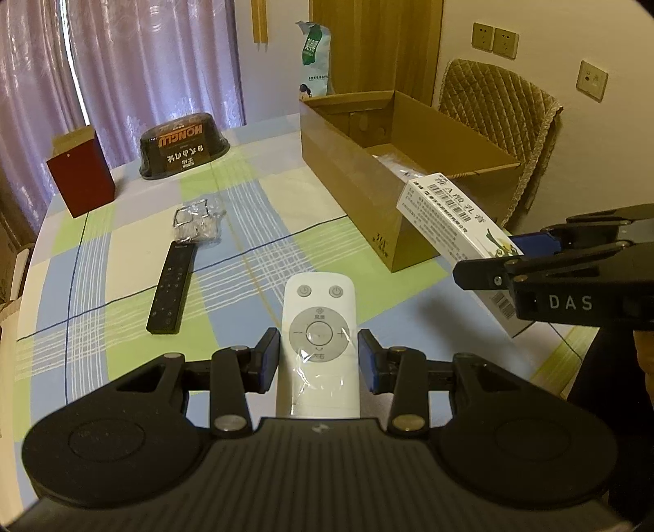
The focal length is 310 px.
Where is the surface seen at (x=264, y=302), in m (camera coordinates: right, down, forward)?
(-0.065, 0.048, 0.351)

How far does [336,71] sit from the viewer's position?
744 mm

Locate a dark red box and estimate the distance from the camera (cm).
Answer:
[82,172], 43.2 cm

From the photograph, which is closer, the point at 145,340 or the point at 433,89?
the point at 145,340

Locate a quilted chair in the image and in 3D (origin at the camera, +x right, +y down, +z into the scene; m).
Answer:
(503, 107), at (0.524, -0.443, 0.677)

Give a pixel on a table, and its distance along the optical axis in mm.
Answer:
[123, 254], 407 mm

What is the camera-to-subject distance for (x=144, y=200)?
50.6cm

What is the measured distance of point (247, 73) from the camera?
3.871 ft

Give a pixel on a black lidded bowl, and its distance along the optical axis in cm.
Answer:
[184, 149], 55.3 cm

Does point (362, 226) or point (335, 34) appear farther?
point (335, 34)

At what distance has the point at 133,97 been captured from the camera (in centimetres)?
111.4

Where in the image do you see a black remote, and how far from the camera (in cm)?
(172, 293), 34.2 cm

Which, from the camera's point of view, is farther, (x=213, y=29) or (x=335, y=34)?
(x=213, y=29)

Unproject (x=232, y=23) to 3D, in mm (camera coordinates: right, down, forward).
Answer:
(-413, -1117, 1062)

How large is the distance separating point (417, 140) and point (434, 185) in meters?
0.402

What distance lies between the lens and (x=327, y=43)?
0.495 meters

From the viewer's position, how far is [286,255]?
0.403 metres

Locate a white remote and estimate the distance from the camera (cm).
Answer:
[319,344], 14.7 cm

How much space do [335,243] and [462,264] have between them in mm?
257

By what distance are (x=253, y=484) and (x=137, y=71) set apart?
1.612 meters

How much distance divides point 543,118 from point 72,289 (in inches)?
41.83

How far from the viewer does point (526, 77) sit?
0.603 m

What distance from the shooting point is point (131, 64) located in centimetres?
99.9
